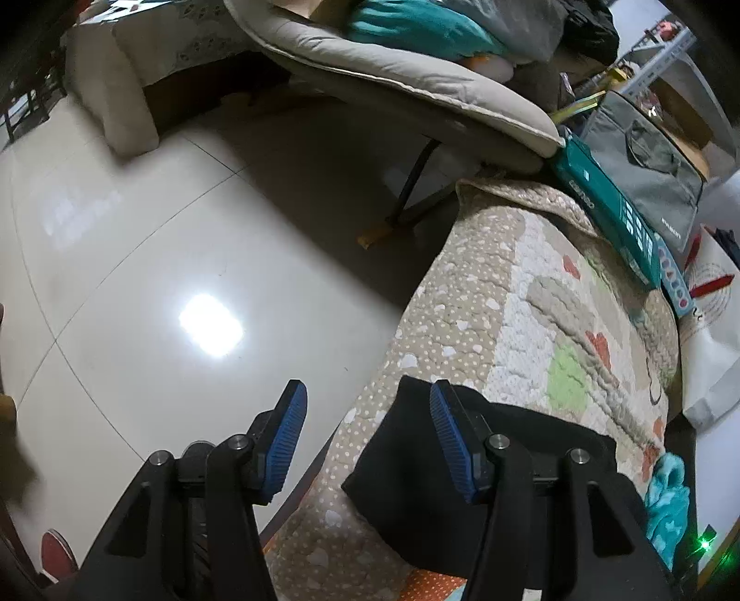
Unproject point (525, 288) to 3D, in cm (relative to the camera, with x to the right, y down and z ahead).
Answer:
(16.5, -2.4, 27.0)

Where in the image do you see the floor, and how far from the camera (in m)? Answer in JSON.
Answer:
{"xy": [139, 277], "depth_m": 0.427}

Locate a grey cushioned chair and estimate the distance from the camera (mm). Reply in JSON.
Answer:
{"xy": [393, 88], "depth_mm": 287}

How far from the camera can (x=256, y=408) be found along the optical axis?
44.5cm

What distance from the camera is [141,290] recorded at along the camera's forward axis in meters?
0.42

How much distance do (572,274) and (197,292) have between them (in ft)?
2.05

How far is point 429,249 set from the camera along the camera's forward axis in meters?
0.74

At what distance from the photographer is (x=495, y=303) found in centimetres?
25.8

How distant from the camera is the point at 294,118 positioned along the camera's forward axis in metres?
0.76

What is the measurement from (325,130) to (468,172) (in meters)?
0.56

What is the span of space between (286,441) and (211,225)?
0.59 meters

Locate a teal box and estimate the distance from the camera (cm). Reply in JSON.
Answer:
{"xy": [606, 217], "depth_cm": 32.8}

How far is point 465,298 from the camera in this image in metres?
0.27

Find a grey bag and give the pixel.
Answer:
[648, 171]

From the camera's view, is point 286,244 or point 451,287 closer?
point 451,287

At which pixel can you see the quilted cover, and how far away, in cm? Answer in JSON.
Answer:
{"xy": [532, 323], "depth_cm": 25.5}

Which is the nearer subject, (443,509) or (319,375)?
(443,509)

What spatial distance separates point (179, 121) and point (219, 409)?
2.677ft

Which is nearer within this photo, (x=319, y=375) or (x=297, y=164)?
(x=319, y=375)

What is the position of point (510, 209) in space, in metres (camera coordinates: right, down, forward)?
(0.194, -0.140, 0.341)

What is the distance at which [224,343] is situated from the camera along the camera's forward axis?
0.46 m

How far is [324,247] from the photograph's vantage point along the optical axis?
2.012 ft
